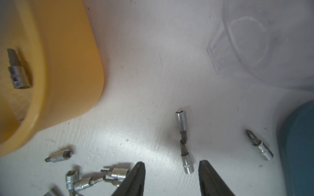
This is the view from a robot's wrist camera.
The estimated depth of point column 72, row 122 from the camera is 12.5 centimetres.
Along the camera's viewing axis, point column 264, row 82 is 11.4 centimetres out.
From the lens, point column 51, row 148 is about 13.0 centimetres away.
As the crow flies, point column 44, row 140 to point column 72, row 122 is 4.1 centimetres.
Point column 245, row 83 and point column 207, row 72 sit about 4.1 centimetres from each other.
